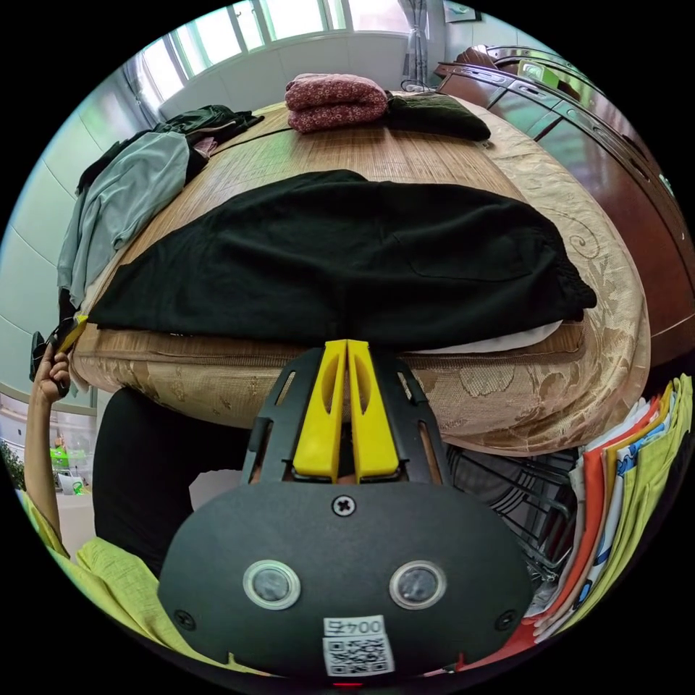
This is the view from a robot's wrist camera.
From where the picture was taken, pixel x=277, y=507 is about 4.5cm away.
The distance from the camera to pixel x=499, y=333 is 21.6cm.
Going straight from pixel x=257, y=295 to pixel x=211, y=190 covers 56.0cm.
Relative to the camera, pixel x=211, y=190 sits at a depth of 44.3cm.
